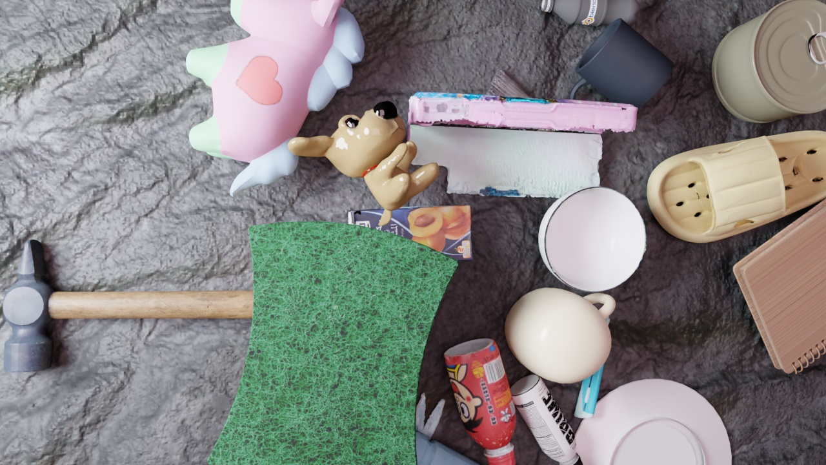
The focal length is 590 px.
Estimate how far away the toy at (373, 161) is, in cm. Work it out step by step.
Edge pixels: (302, 136), (382, 225)
Actual span ≈ 11.8 cm
Apparent span = √((382 − 302)² + (225 − 136)²) = 120 px
Distance = focal length × actual span ÷ apparent span = 590 × 11.8 ÷ 120 = 58.0 cm
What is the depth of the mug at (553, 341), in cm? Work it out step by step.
Edge pixels: (505, 335), (611, 336)
Actual span ≈ 11.4 cm
Apparent span = √((611 − 505)² + (336 − 335)²) = 106 px
Distance = focal length × actual span ÷ apparent span = 590 × 11.4 ÷ 106 = 63.5 cm
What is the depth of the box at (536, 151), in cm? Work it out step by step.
Edge pixels: (407, 116), (634, 129)
Actual span ≈ 24.2 cm
Apparent span = √((634 − 407)² + (129 − 116)²) = 227 px
Distance = focal length × actual span ÷ apparent span = 590 × 24.2 ÷ 227 = 62.9 cm
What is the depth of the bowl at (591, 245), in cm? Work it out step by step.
Edge pixels: (538, 238), (646, 238)
Actual span ≈ 12.0 cm
Apparent span = 646 − 538 = 108 px
Distance = focal length × actual span ÷ apparent span = 590 × 12.0 ÷ 108 = 65.6 cm
